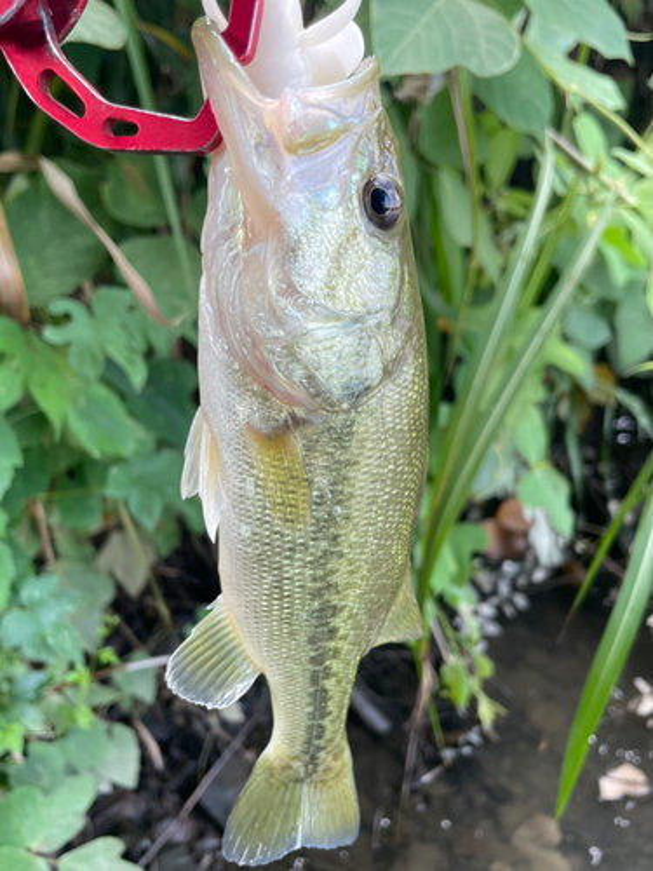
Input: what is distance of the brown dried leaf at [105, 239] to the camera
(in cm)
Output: 39.3 centimetres
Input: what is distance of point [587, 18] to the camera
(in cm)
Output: 37.3 centimetres
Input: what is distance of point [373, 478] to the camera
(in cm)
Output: 32.9 centimetres
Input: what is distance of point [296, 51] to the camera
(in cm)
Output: 26.6 centimetres
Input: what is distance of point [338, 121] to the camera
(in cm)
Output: 28.0 centimetres
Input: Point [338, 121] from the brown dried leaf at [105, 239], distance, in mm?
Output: 158 millimetres
